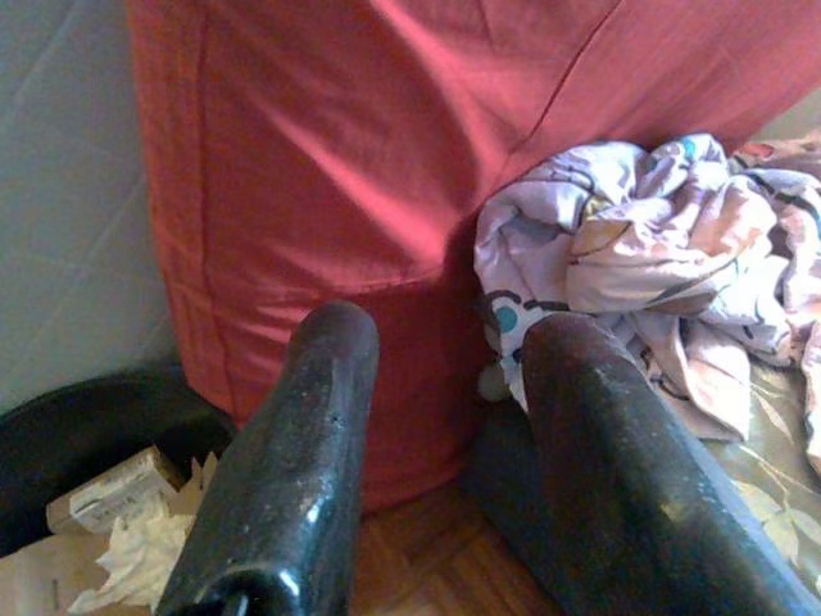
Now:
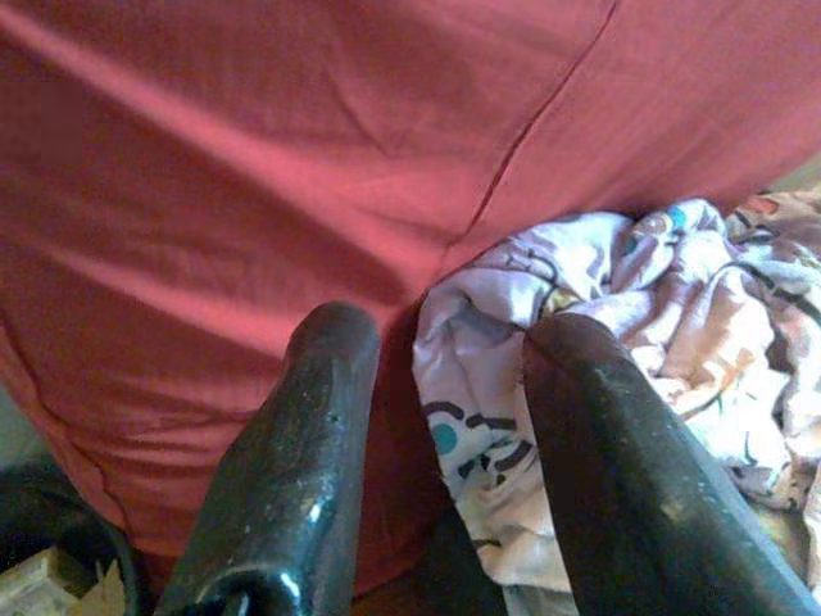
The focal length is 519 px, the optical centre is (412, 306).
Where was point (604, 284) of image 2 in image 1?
[631, 196]
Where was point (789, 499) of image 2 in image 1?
[789, 358]
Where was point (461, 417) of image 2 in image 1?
[519, 302]
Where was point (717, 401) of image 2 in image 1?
[734, 262]
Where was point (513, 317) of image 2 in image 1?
[559, 219]
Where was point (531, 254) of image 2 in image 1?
[571, 169]
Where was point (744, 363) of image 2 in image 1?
[755, 235]
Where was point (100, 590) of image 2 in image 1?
[196, 481]
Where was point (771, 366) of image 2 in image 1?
[773, 251]
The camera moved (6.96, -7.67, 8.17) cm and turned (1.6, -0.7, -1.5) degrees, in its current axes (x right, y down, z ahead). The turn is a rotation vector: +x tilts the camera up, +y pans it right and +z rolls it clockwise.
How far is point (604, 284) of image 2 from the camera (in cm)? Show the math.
In image 1: (631, 196)
Lens distortion: small
Corrected for the turn = (631, 196) rotated by (-1.6, 0.7, 1.5) degrees = (640, 216)
Disparity in y = 216 - 284 = -68 px
Pixels from centre = 216 - 306 = -90 px
Depth = (focal length × move down - pixels from centre × move ahead) / disparity = (519 × (-7.67) - (-90) × 8.17) / (-68) = (-3980.73 - (-735.3)) / (-68) = -3245.43 / (-68) = 47.7 cm
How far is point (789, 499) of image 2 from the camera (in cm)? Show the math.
In image 1: (789, 358)
Lens distortion: small
Corrected for the turn = (789, 358) rotated by (-1.6, 0.7, 1.5) degrees = (798, 383)
Disparity in y = 383 - 499 = -116 px
Pixels from centre = 383 - 306 = 77 px
Depth = (focal length × move down - pixels from centre × move ahead) / disparity = (519 × (-7.67) - 77 × 8.17) / (-116) = (-3980.73 - 629.09) / (-116) = -4609.82 / (-116) = 39.7 cm
